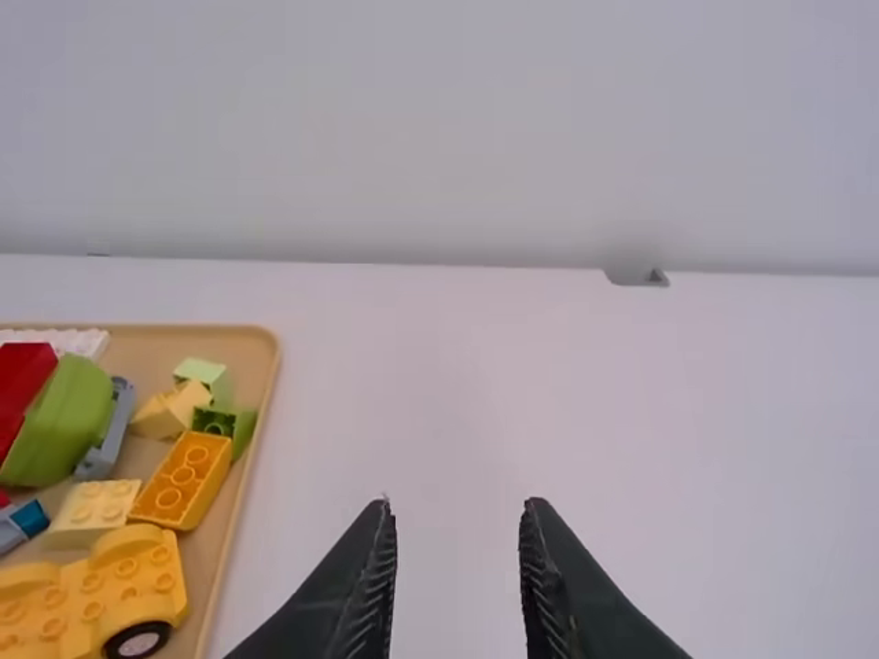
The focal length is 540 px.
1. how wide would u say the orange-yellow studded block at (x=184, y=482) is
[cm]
About 3.9 centimetres
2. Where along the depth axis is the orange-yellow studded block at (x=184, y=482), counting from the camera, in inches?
About 12.9 inches
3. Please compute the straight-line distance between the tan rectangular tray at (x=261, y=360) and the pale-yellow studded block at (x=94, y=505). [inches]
About 6.4 inches
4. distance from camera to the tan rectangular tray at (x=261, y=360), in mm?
About 436 millimetres
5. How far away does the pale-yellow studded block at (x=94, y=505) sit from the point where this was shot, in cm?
About 30.3 centimetres
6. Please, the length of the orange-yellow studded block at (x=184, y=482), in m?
About 0.062 metres
